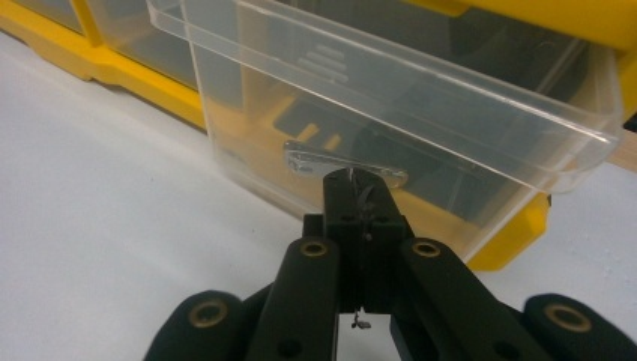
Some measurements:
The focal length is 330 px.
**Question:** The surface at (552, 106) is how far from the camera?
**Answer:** 68 mm

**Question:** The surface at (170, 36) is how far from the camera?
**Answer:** 166 mm

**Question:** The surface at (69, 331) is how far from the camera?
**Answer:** 121 mm

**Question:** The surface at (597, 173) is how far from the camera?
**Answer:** 214 mm

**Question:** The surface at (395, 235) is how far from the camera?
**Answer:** 76 mm

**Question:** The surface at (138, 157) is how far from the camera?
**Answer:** 180 mm

